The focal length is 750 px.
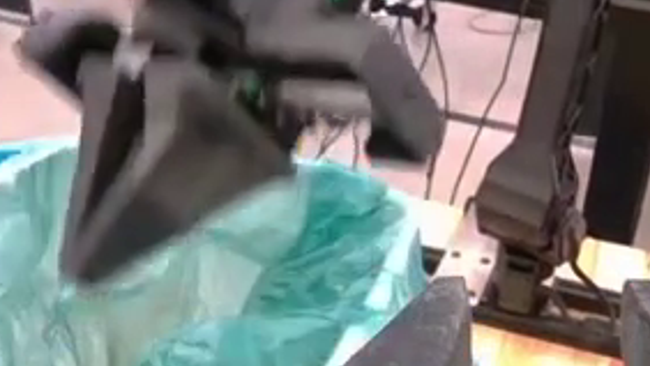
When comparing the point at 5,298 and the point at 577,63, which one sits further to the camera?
the point at 577,63

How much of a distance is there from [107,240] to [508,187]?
0.426 m

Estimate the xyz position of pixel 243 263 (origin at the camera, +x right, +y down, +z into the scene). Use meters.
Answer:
(-0.037, 0.038, 0.373)

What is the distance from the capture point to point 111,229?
0.262 meters

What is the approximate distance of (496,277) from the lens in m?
0.672

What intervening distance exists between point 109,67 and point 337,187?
0.379 ft

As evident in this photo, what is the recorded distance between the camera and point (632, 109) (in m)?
0.907

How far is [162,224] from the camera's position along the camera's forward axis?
0.267m

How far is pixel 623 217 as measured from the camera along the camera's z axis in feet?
3.230

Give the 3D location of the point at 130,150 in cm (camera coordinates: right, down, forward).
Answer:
(-6.6, -1.1, 28.4)

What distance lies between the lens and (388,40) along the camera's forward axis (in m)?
0.241

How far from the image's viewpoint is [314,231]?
36.3cm

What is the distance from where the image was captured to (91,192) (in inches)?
10.73

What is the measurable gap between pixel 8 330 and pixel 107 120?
110 mm

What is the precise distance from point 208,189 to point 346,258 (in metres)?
0.093

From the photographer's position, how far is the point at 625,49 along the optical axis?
0.868 meters

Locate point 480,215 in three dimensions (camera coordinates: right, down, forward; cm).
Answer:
(13.7, 2.8, 64.8)

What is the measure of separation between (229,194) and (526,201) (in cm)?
40.1

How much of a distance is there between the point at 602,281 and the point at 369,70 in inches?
22.65
